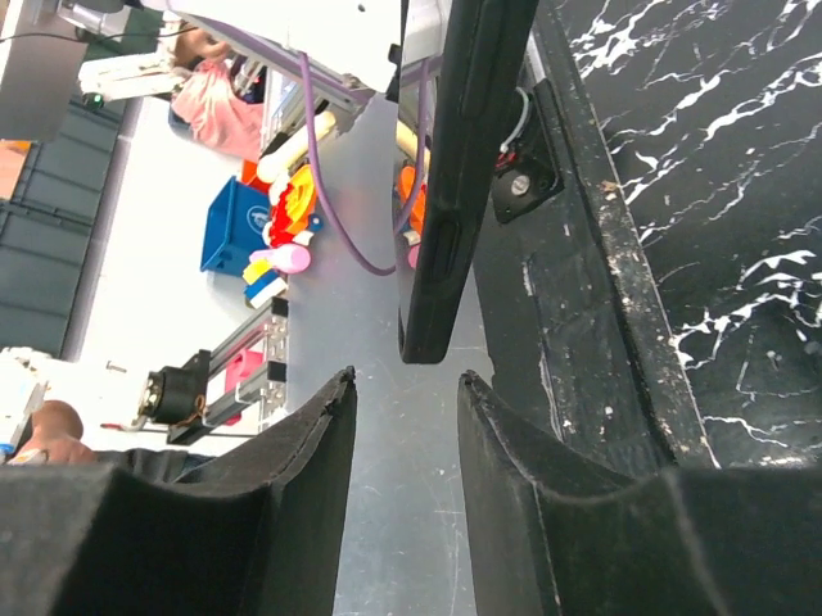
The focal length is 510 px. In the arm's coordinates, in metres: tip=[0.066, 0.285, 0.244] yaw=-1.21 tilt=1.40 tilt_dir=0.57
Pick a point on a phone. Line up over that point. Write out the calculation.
Phone: at (486, 35)
Where the gripper would land: (717, 458)
Gap right in the picture ≈ 0.083 m, after correcting for the viewing angle (in raw pixels, the point is left of the landing spot)
Gap up in the picture ≈ 0.018 m
Picture right, in the arm's axes = (cos(yaw), sin(yaw)) = (cos(-1.21), sin(-1.21)) = (0.353, -0.936)
Picture up, in the arm's axes = (-sin(yaw), cos(yaw)) = (0.936, 0.353)
Move = gap right × picture right + gap up × picture up = 0.083 × (0.353, -0.936) + 0.018 × (0.936, 0.353) = (0.046, -0.071) m
Goal = tip + move = (0.066, 0.285) + (0.046, -0.071) = (0.112, 0.214) m
Distance to move = √(0.046² + (-0.071)²) = 0.085 m
Lined up before the move (within 0.02 m)? 0.085 ≥ 0.02, so no
